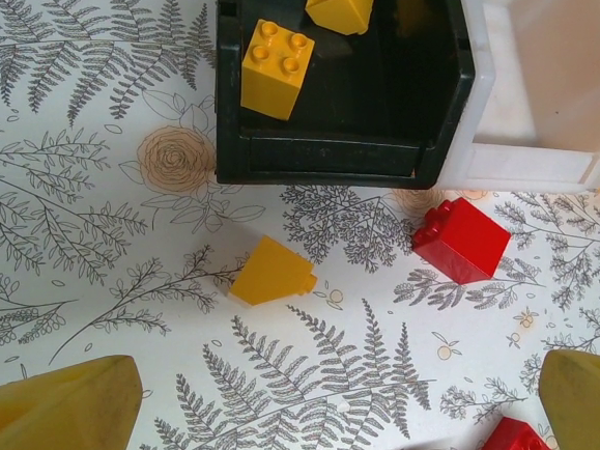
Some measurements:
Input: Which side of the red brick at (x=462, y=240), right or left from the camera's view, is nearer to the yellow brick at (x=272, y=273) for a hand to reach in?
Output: left
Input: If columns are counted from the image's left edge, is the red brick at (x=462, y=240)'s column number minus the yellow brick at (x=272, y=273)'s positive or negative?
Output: positive
